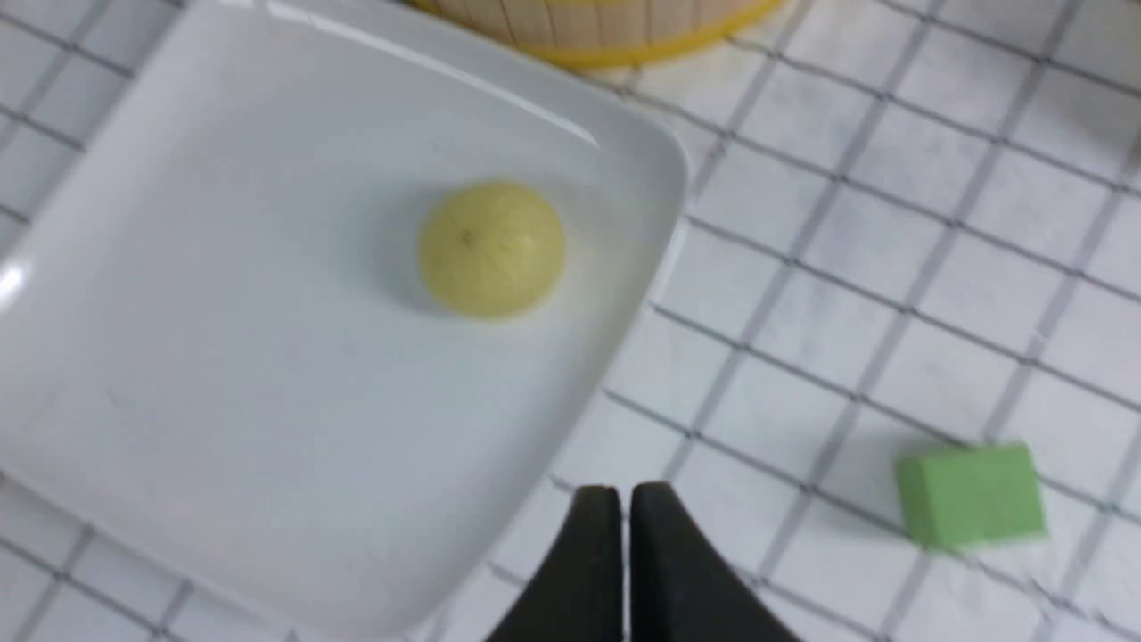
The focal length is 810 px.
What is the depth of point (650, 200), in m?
0.31
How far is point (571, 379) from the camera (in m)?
0.31
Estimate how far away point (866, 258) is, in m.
0.32
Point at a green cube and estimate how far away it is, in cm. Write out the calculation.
Location: (968, 489)
Endpoints: (902, 508), (1038, 484)
Size in pixels = √((1038 - 902)² + (508 - 484)²) = 138 px
Physical size ≈ 4.5 cm
Distance = focal length · physical size / size in pixels = 810 · 4.5 / 138 = 26.4 cm
